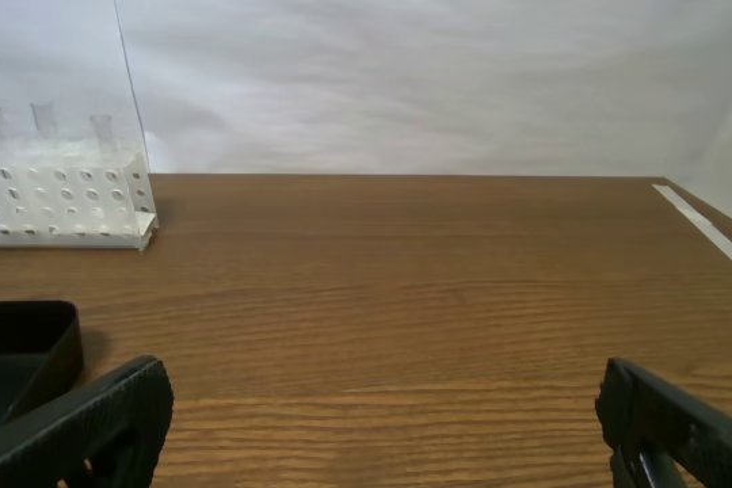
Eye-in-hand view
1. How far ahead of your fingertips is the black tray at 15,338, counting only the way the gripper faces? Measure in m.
About 0.135 meters along the axis.
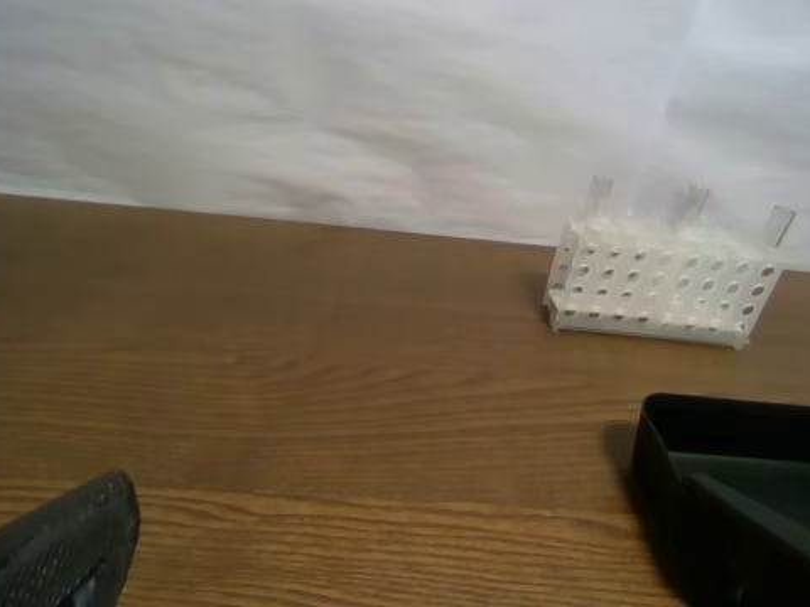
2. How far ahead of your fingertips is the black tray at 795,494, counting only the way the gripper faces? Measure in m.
About 0.189 meters along the axis.
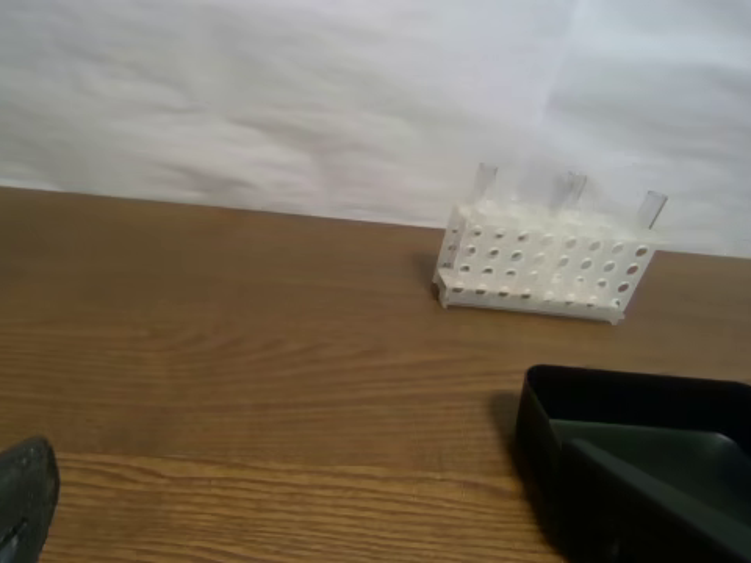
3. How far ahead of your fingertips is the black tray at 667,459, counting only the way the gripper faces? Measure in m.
About 0.189 meters along the axis.
